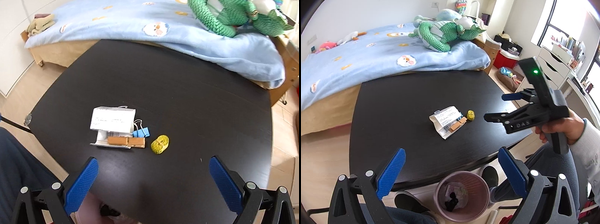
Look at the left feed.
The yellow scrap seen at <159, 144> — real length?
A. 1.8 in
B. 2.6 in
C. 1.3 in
C.
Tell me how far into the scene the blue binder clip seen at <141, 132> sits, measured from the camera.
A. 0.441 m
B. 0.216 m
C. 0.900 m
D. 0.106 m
B.
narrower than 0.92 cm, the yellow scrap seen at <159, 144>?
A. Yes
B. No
B.
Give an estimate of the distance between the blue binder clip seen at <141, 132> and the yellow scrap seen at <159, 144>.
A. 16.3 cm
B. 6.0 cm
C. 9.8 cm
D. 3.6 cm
D.
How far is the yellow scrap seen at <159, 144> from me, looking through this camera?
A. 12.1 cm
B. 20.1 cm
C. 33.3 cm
B.
